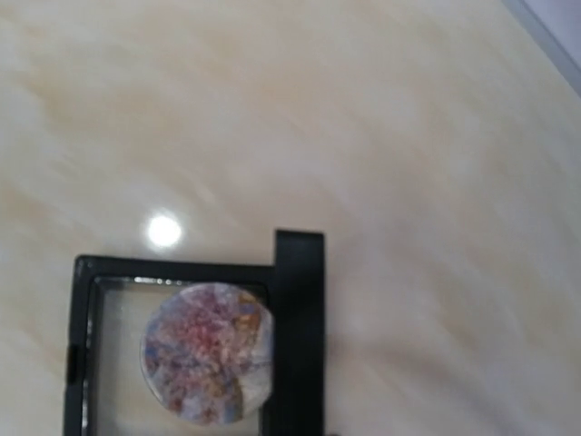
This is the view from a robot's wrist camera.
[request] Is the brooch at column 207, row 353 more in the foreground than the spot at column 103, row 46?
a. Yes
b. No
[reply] a
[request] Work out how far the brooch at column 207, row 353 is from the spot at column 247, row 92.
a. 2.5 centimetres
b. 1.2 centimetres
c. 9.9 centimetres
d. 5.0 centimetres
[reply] c
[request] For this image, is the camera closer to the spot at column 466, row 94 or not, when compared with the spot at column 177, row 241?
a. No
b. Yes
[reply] a
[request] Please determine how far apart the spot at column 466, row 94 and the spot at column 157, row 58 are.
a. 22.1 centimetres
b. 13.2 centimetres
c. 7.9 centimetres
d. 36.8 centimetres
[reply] b
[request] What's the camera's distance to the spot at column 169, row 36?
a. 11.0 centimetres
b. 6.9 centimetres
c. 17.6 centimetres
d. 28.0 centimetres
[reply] c
